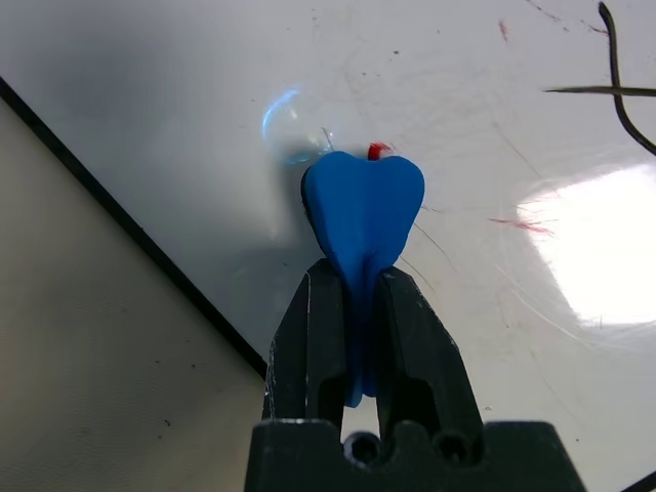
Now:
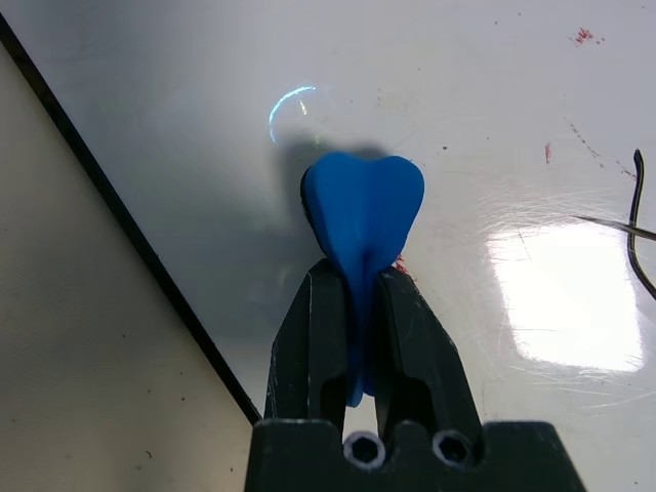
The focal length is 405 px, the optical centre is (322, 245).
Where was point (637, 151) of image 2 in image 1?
[600, 4]
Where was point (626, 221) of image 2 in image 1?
[608, 83]
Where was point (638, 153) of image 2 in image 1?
[602, 6]
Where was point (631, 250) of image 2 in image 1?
[623, 115]
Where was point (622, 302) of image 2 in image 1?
[628, 174]
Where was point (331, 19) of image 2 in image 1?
out of view
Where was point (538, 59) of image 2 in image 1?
out of view
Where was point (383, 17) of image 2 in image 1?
out of view
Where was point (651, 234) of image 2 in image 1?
[641, 90]
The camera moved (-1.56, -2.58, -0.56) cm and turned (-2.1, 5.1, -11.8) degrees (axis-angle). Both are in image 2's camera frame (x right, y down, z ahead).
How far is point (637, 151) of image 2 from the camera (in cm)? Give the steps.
Match in image 1: (600, 4)
Lens distortion: small
Without the rotation = (600, 4) rotated by (2.1, -5.1, 11.8) degrees = (597, 55)
Disparity in y = 55 − 151 = -96 px
Pixels from centre = 55 − 245 = -190 px
Depth = (focal length × move down − pixels from centre × move ahead) ÷ disparity = (405 × (-2.58) − (-190) × (-0.56)) ÷ (-96) = (-1044.9 − 106.4) ÷ (-96) = -1151.3 ÷ (-96) = 12.0 cm
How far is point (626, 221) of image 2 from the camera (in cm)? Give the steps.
Match in image 1: (608, 83)
Lens distortion: small
Without the rotation = (608, 83) rotated by (2.1, -5.1, 11.8) degrees = (587, 132)
Disparity in y = 132 − 221 = -89 px
Pixels from centre = 132 − 245 = -113 px
Depth = (focal length × move down − pixels from centre × move ahead) ÷ disparity = (405 × (-2.58) − (-113) × (-0.56)) ÷ (-89) = (-1044.9 − 63.28) ÷ (-89) = -1108.18 ÷ (-89) = 12.5 cm
